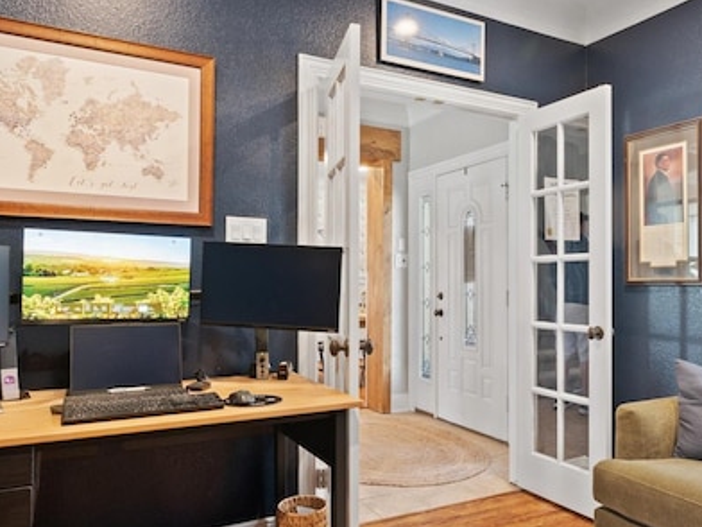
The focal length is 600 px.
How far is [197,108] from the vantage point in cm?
263

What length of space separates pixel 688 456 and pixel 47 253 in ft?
8.37

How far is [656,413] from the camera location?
7.64ft

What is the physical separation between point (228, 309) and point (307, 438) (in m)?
0.60

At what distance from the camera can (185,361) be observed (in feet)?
8.43

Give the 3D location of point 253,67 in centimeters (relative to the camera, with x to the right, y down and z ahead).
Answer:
(-42, -86, 276)

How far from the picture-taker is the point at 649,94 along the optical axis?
3204mm

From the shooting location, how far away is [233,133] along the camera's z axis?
107 inches

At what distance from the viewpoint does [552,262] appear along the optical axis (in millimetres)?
3156

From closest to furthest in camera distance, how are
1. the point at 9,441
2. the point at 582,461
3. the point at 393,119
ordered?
1. the point at 9,441
2. the point at 582,461
3. the point at 393,119

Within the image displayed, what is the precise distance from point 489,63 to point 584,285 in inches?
52.4

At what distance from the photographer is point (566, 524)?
2.78m

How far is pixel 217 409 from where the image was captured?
6.30 feet

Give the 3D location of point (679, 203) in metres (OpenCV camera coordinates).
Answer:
(1.69, -0.31, 2.99)

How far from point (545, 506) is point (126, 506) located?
2.02 m

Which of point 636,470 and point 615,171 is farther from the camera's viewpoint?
point 615,171

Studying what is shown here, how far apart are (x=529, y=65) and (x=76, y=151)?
2.42m

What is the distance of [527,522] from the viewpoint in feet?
9.21

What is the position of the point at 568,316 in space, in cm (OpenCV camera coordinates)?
(114, 28, 306)

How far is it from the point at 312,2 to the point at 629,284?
2200 mm

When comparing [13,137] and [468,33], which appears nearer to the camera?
[13,137]

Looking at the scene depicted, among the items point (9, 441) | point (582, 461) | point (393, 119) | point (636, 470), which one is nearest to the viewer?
point (9, 441)

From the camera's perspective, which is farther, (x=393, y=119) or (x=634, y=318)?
(x=393, y=119)
